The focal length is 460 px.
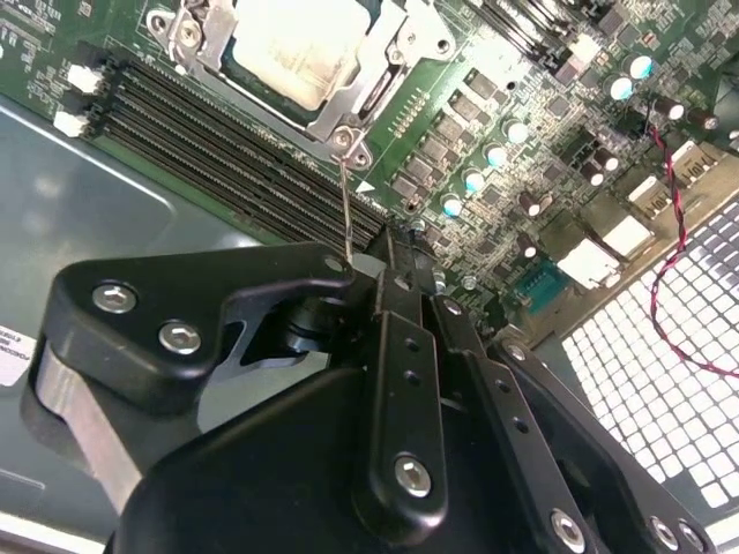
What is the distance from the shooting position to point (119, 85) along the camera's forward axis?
181mm

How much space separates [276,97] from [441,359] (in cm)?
13.1

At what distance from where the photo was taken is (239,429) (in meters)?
0.07

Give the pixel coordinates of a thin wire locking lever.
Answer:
[345,201]

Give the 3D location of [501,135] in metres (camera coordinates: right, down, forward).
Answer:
(0.057, -0.059, 0.194)

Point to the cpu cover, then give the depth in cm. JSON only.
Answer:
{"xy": [386, 75], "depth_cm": 17.8}

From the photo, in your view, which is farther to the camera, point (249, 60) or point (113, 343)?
point (249, 60)

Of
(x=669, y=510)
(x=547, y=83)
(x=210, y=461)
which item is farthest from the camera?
(x=547, y=83)

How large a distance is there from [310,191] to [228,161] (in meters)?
0.04

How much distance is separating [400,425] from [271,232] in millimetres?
166

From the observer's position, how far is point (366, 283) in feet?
0.39

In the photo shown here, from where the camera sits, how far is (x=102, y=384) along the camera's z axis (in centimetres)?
6.7

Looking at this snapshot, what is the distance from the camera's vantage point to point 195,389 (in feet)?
0.23

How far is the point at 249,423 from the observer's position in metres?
0.07

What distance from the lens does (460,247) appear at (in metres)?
0.22

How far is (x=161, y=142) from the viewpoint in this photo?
0.646 feet

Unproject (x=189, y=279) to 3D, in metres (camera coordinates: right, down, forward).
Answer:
(-0.032, 0.001, 0.082)

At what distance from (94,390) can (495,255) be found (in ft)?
0.63

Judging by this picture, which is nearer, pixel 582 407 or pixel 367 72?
pixel 582 407
